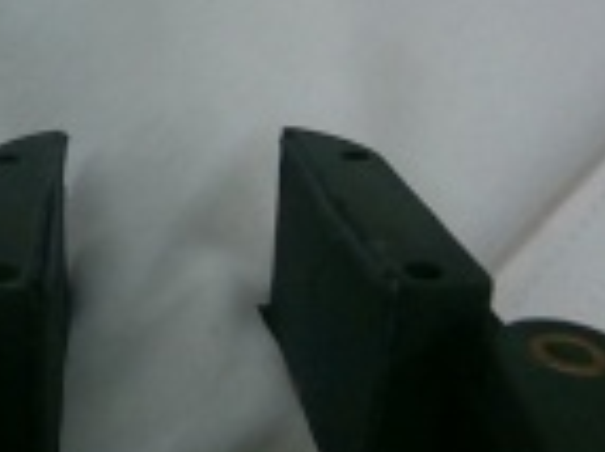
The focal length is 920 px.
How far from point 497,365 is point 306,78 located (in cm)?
5.7

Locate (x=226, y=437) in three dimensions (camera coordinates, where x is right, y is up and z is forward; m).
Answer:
(-0.008, -0.021, 0.093)

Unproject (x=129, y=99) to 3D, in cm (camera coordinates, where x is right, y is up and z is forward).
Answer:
(-2.2, 1.6, 11.5)

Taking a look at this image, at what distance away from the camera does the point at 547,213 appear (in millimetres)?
112

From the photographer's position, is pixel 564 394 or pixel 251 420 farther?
pixel 251 420

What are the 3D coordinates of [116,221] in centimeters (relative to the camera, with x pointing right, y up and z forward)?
(-2.1, 0.0, 10.4)

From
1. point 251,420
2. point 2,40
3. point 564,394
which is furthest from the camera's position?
point 2,40

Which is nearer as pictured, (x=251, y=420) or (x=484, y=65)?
(x=251, y=420)

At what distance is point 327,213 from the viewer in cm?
8.8

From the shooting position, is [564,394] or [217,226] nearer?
[564,394]

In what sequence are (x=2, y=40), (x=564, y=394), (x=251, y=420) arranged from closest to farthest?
(x=564, y=394)
(x=251, y=420)
(x=2, y=40)

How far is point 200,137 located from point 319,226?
1.14 inches

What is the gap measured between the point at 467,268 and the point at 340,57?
0.052 metres

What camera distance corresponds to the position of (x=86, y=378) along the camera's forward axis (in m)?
0.094

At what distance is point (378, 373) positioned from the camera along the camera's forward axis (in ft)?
0.258

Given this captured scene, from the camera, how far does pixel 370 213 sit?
0.283 ft

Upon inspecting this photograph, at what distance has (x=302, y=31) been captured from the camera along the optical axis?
126 millimetres

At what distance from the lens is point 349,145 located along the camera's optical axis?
3.90 inches

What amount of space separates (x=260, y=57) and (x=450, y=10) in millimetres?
27

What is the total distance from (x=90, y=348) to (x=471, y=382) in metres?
0.039

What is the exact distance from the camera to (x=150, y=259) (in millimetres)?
101

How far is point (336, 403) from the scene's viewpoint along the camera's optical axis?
86 mm

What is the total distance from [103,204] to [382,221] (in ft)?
0.118
